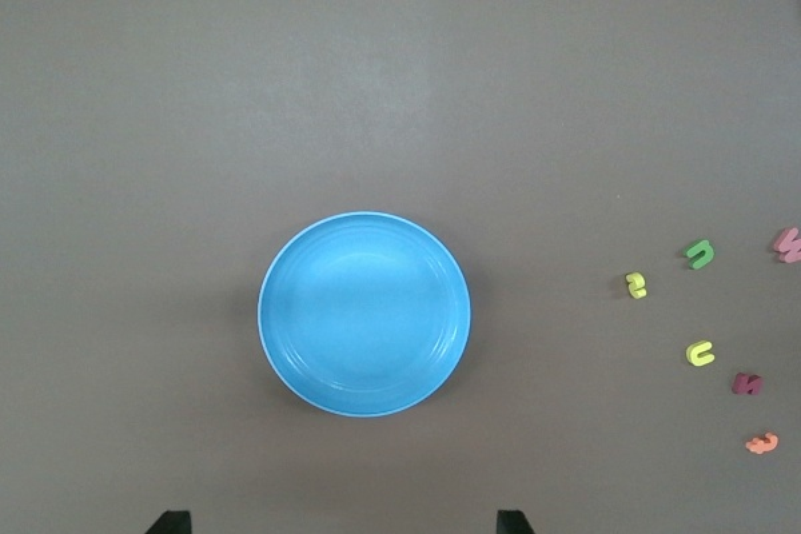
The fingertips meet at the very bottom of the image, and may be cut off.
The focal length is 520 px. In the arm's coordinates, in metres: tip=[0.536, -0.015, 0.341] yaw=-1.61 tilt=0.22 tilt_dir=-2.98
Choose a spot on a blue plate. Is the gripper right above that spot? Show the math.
Blue plate: pixel (363, 303)
Going straight down, the gripper lands at: (350, 286)
Gap right in the picture: about 0.013 m
Gap up in the picture: about -0.017 m
Picture right, in the arm's axes = (cos(yaw), sin(yaw)) = (cos(-1.61), sin(-1.61)) = (-0.039, -0.999)
Picture up, in the arm's axes = (-sin(yaw), cos(yaw)) = (0.999, -0.039)
Move = gap right * picture right + gap up * picture up = 0.013 * (-0.039, -0.999) + (-0.017) * (0.999, -0.039) = (-0.017, -0.012) m
Target = tip + move = (0.536, -0.015) + (-0.017, -0.012) = (0.519, -0.027) m
Distance to move = sqrt((-0.017)^2 + (-0.012)^2) = 0.021 m
Lined up (within 0.02 m)? 0.021 >= 0.02, so no
